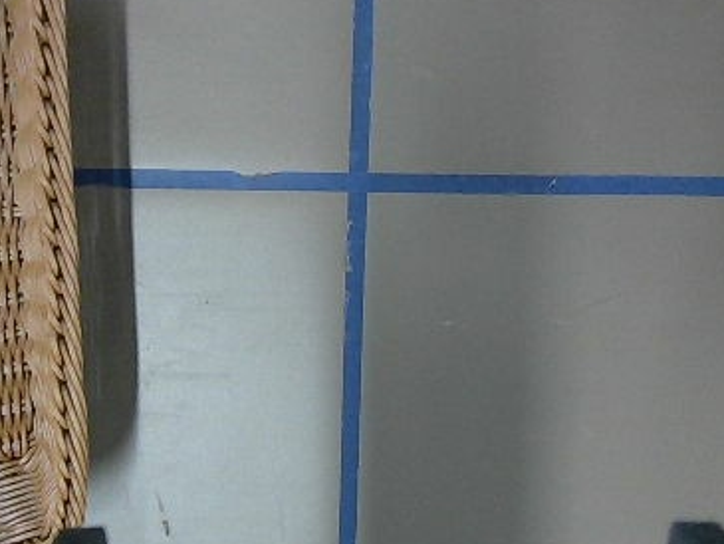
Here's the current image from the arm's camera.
Input: Let me know the depth of the spot at (189, 304).
Output: 0.479 m
Input: What's the camera depth reading for the spot at (179, 425)?
Output: 0.488 m
Input: Say the depth of the spot at (471, 437).
Output: 0.498 m
Input: What distance is the spot at (520, 92) from the camera at?
Output: 0.473 m
